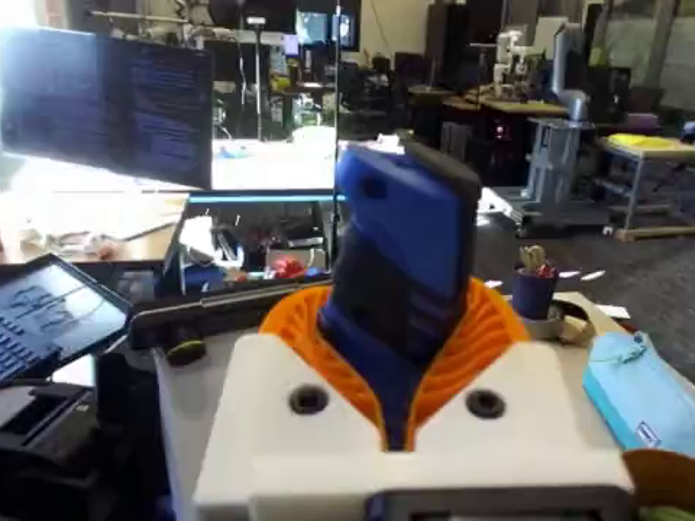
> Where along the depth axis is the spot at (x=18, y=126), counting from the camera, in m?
It's roughly 1.507 m from the lens.
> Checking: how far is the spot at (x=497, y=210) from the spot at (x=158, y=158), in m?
approx 3.496 m
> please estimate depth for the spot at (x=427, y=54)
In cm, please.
It's about 548.4 cm away.
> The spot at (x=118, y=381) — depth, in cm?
Somewhere near 30.4 cm.
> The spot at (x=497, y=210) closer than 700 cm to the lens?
yes
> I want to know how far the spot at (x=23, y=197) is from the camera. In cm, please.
Looks like 181.8 cm.
